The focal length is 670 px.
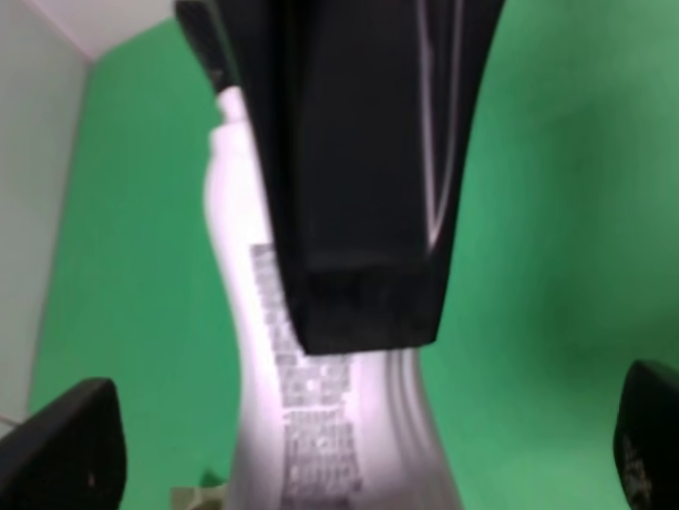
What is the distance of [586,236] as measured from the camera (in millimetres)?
313

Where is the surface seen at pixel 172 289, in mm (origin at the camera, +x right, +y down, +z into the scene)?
(-132, 28, 533)

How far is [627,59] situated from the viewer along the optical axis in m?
0.329

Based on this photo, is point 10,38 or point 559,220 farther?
point 10,38

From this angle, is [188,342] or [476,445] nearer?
[476,445]

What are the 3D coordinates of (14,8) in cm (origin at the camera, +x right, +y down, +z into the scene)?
(-31.2, -23.7, 64.8)

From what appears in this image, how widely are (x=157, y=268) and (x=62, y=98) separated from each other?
24.5cm

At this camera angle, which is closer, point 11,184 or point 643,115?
point 643,115

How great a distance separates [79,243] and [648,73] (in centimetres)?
49.6

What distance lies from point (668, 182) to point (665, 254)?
1.32 inches

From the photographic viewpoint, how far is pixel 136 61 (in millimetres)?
695

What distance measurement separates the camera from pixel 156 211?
0.586m

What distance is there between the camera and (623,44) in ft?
1.093

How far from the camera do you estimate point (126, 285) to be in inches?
22.40

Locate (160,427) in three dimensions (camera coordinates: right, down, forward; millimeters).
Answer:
(-126, 120, 475)

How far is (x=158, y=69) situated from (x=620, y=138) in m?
0.482

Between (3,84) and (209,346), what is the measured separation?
1.116 ft

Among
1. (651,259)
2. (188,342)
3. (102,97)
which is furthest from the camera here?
(102,97)

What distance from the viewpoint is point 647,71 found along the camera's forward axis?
1.051 ft

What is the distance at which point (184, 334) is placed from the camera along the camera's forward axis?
0.503 m

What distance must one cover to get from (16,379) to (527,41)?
48.1 cm

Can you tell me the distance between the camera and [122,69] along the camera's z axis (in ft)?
2.305

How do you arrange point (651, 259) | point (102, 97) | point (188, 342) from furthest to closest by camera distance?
point (102, 97) > point (188, 342) > point (651, 259)
